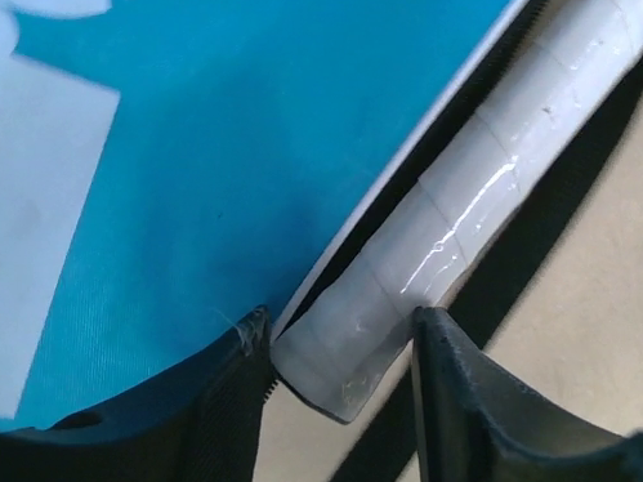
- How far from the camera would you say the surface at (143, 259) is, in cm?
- 13.8 centimetres
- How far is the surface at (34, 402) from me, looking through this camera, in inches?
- 5.7 inches
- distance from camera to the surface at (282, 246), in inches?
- 5.7 inches
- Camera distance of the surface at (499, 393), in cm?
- 8.6 centimetres
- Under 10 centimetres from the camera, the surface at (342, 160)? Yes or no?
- No
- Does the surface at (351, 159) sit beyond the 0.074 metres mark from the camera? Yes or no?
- Yes
